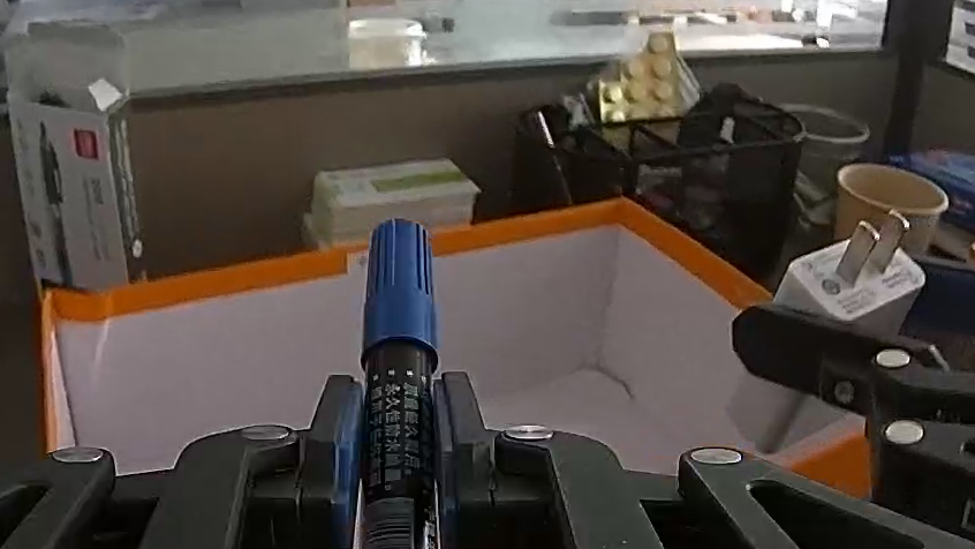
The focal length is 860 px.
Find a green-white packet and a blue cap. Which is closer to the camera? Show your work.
Green-white packet: at (400, 192), depth: about 52.9 cm
Blue cap: at (400, 301), depth: about 15.6 cm
Comparison: 15.6 < 52.9
Answer: blue cap
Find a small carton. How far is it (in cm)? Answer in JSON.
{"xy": [77, 174], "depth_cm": 44.0}
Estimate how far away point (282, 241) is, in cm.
55.5
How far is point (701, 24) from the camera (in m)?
0.614
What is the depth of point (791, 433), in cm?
19.7
